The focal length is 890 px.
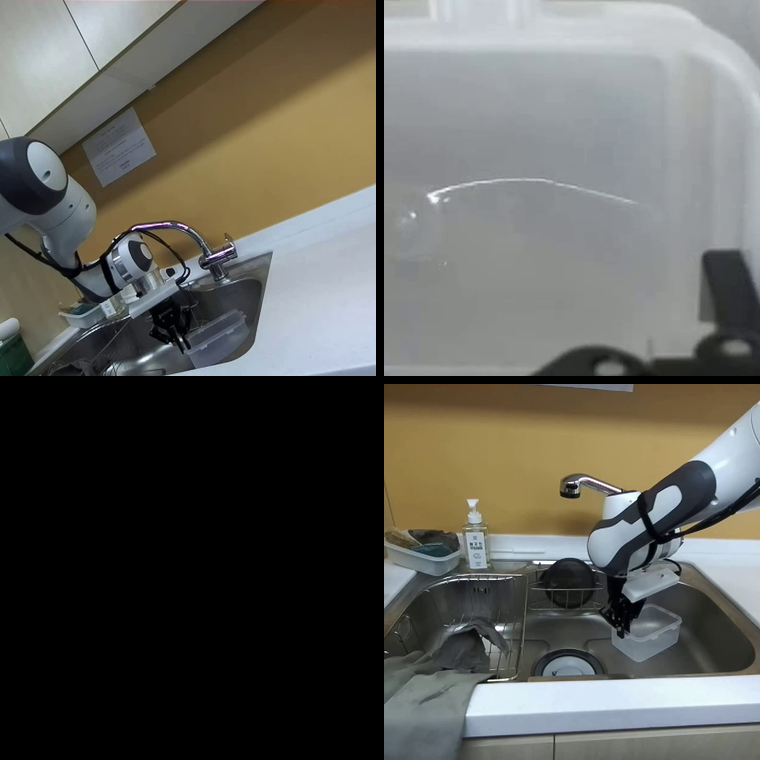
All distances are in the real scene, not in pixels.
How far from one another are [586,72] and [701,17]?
0.133 feet

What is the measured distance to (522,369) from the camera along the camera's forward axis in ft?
0.929

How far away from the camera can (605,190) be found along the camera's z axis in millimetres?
254

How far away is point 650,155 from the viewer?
246mm

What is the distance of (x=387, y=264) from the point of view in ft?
0.918

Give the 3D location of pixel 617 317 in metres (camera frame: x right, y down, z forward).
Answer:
(0.014, 0.039, 0.267)

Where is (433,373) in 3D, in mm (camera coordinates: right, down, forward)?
(-45, 60, 289)

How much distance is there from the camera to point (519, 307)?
0.276 metres

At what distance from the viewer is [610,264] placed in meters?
0.262

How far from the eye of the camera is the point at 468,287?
278 millimetres

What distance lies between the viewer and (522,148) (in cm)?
25.6

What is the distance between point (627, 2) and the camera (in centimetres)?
25.9

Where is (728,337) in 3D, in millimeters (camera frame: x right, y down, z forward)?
(23, 22, 130)

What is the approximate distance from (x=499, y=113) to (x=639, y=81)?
4.2cm
